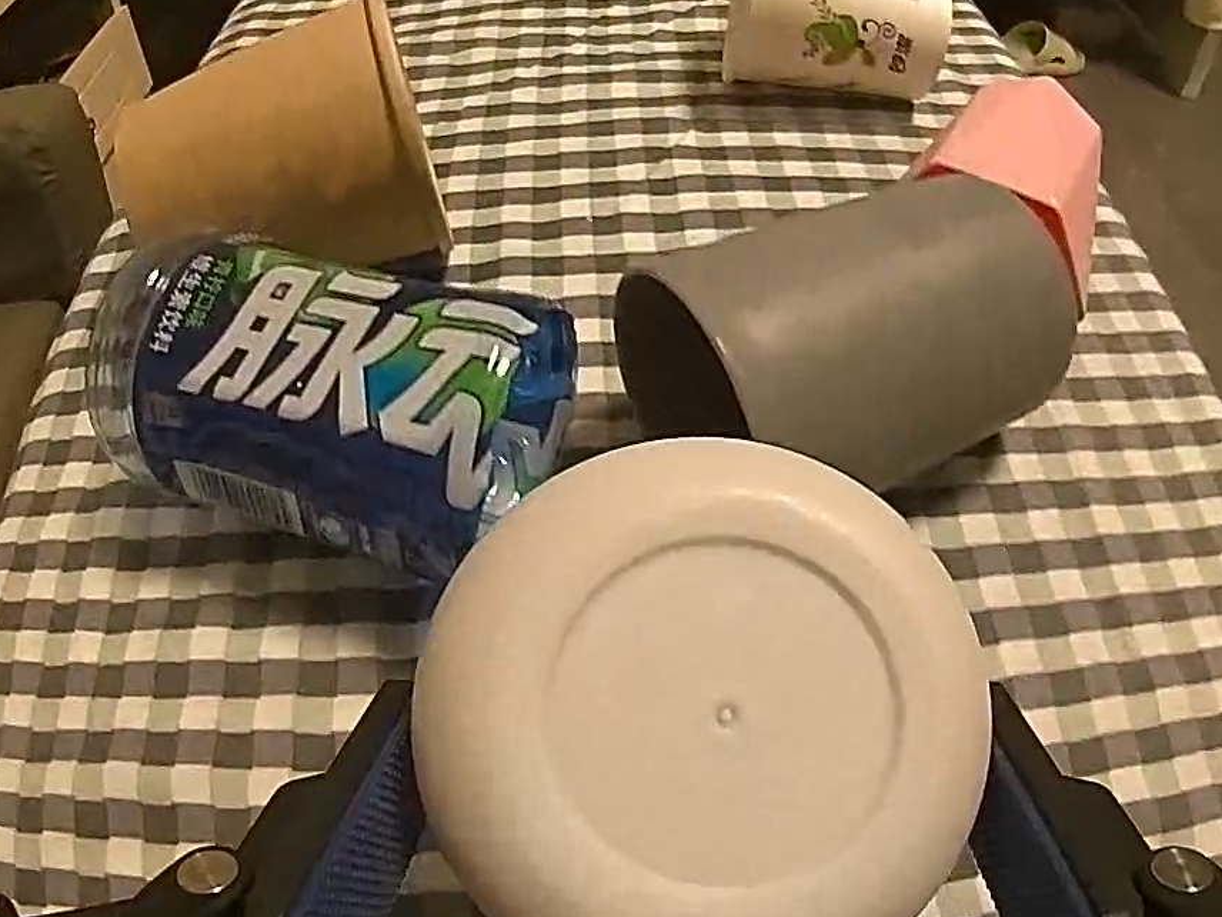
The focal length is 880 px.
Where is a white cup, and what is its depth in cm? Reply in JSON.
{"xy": [831, 16], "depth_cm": 29.0}
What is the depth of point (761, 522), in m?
0.099
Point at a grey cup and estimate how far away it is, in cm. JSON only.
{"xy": [878, 333], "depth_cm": 18.0}
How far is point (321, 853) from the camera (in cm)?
7.6
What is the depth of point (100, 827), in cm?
16.3
